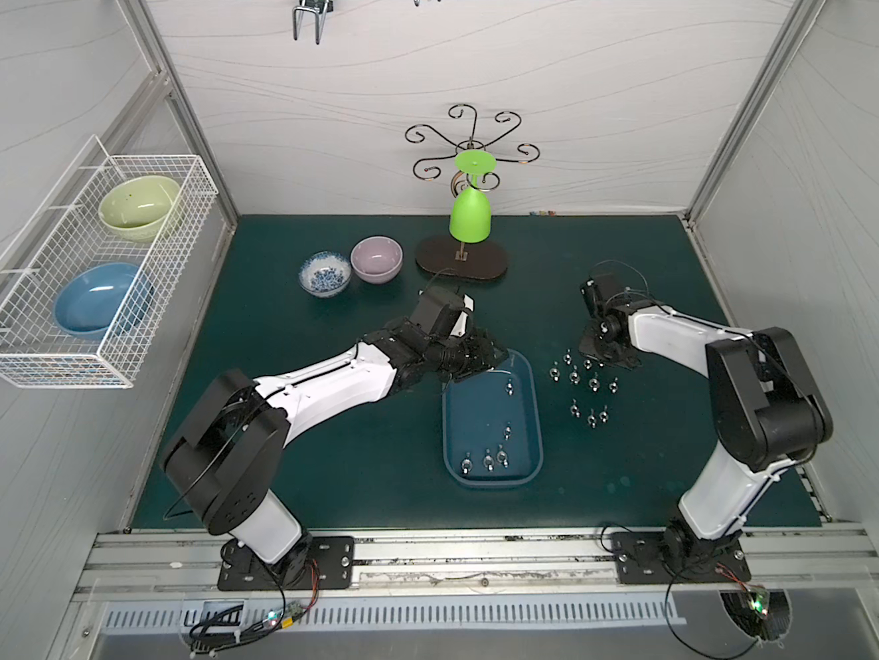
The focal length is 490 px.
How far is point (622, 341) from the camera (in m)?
0.733
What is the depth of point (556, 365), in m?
0.958
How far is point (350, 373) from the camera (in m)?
0.566
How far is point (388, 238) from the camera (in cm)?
111.3
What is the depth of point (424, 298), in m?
0.681
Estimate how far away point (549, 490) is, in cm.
82.2
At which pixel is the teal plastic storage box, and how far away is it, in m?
(493, 418), 0.896 m
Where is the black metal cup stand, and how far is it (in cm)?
(469, 252), 113.7 cm
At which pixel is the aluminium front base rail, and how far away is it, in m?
(586, 557), 0.771 m
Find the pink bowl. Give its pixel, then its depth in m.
(378, 260), 1.103 m
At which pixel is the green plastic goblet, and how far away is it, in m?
(471, 208), 0.927 m
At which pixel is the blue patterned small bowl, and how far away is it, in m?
(322, 275), 1.104 m
